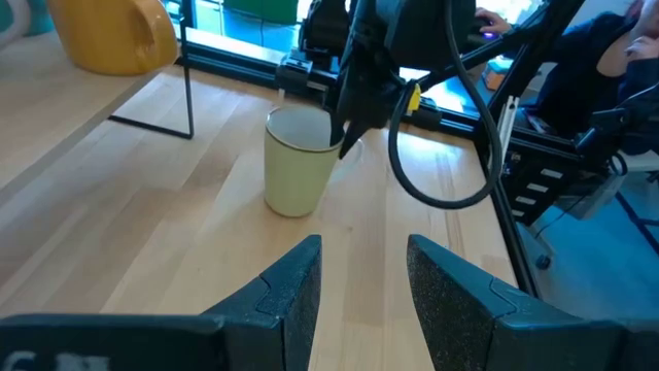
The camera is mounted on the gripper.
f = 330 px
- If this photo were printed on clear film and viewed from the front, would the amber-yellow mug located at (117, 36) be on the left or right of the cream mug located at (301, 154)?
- left
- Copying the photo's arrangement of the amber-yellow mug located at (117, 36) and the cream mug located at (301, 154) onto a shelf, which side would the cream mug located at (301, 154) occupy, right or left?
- right
